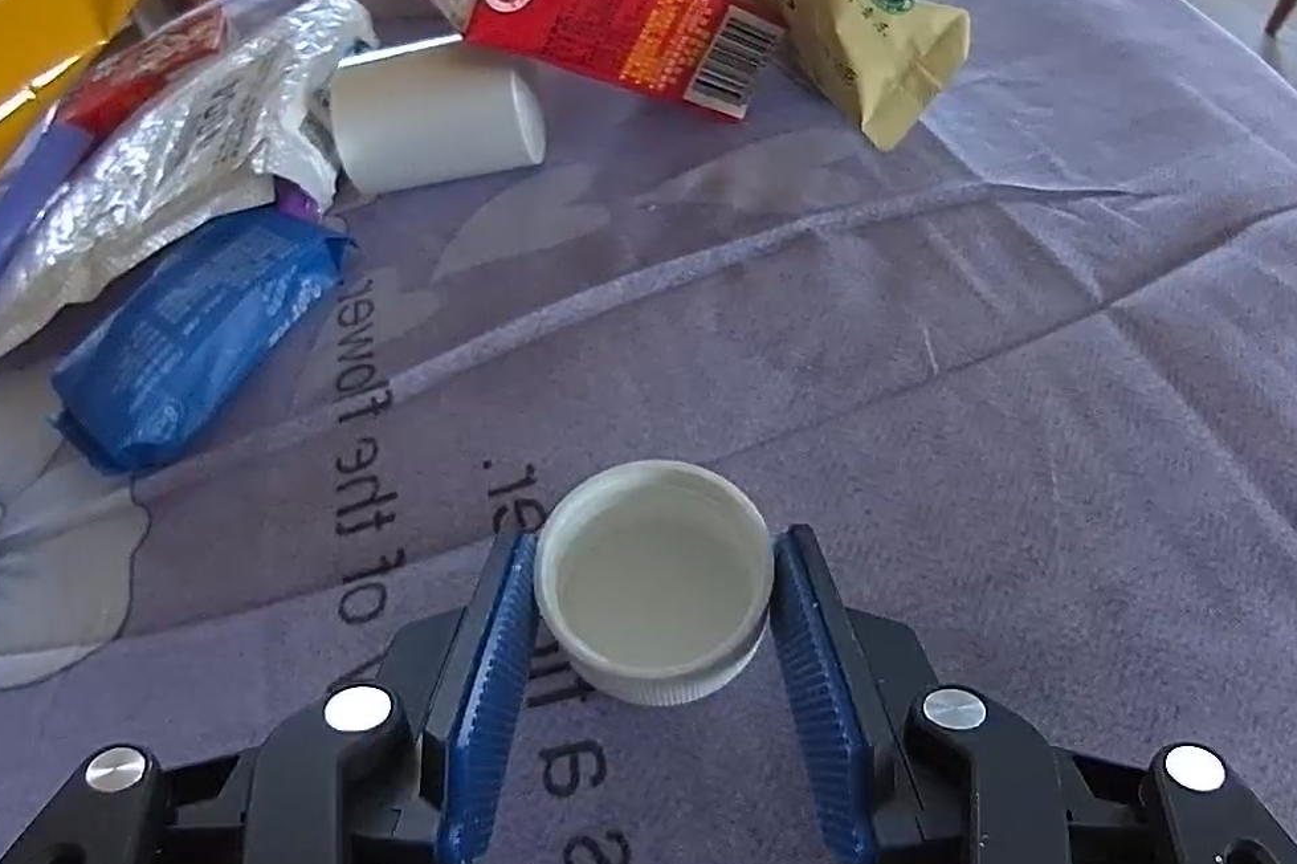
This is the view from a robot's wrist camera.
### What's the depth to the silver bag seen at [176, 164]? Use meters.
0.187 meters

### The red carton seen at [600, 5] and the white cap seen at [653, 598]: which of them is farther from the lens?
The red carton

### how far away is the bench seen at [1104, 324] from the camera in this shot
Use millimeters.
138 millimeters

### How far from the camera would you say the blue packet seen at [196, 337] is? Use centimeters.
15.4 centimeters

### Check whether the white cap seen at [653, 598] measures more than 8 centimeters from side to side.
No

